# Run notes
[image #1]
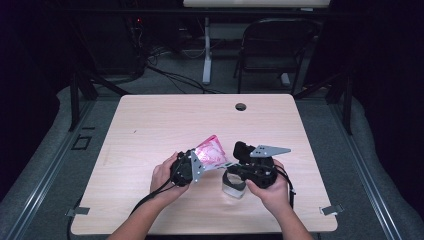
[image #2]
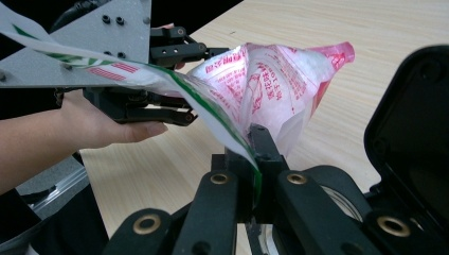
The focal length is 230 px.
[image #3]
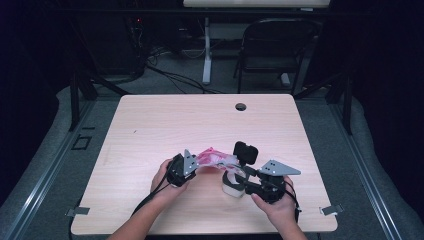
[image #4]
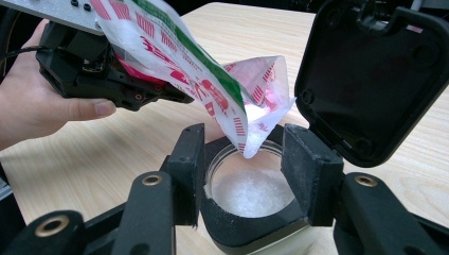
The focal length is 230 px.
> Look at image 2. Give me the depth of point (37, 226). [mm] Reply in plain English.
345 mm.
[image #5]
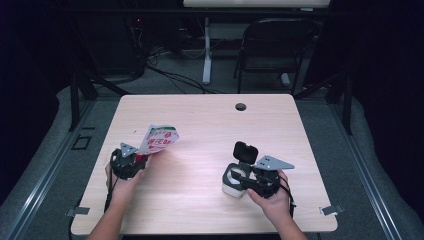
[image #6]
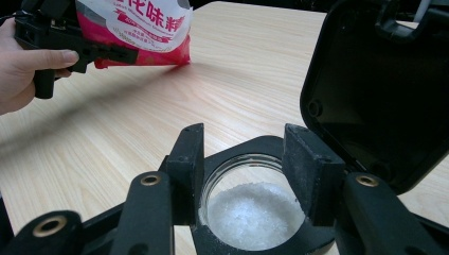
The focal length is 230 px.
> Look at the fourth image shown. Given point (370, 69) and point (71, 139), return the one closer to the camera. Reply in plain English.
That would be point (370, 69).
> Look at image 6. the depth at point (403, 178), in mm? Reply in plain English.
About 92 mm.
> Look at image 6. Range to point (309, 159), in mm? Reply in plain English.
About 77 mm.
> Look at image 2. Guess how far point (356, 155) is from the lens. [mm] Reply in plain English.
238 mm from the camera.
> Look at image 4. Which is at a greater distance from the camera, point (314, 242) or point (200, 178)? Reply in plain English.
It's point (314, 242).
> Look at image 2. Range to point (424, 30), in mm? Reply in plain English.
Point (424, 30) sits about 331 mm away.
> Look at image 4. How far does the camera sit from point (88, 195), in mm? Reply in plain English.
248 mm or so.
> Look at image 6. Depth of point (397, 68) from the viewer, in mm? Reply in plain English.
Approximately 87 mm.
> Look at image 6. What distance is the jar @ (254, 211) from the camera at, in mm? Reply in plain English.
Maybe 140 mm.
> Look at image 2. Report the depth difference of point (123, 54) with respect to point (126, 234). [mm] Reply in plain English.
75 mm.
